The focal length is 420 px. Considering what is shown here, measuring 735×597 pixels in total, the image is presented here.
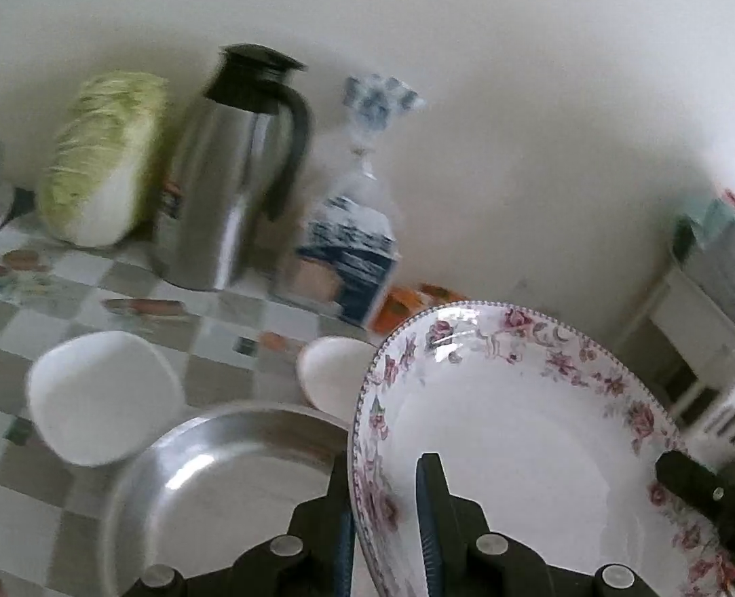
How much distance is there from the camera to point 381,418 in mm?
135

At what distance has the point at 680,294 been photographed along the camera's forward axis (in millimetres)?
619

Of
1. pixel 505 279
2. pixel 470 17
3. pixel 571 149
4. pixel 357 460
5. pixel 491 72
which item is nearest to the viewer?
pixel 357 460

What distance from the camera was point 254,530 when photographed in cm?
23.5

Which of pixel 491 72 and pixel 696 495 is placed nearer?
pixel 696 495

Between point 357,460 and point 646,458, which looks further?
point 646,458

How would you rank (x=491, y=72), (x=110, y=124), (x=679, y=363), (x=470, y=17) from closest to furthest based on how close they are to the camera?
(x=110, y=124)
(x=470, y=17)
(x=491, y=72)
(x=679, y=363)

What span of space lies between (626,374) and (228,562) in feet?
0.838

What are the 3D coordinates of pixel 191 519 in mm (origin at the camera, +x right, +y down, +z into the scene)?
(-113, 134, 218)

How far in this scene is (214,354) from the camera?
390 mm

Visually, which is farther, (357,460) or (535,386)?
(535,386)

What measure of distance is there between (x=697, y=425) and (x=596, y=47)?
0.592 meters

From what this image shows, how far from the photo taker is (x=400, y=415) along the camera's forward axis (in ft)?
0.494

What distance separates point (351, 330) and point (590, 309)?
482mm

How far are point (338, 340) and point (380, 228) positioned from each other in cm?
14.5

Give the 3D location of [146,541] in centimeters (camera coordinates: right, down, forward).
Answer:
(-13.5, 13.9, 19.2)

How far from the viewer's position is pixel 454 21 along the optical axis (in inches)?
17.27

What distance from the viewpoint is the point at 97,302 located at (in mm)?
374

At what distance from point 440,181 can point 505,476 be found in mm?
474

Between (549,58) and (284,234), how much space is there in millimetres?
452

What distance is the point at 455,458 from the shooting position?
0.493ft

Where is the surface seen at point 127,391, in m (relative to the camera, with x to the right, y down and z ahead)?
(-0.187, 0.065, 0.280)

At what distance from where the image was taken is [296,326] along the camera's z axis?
0.479 metres
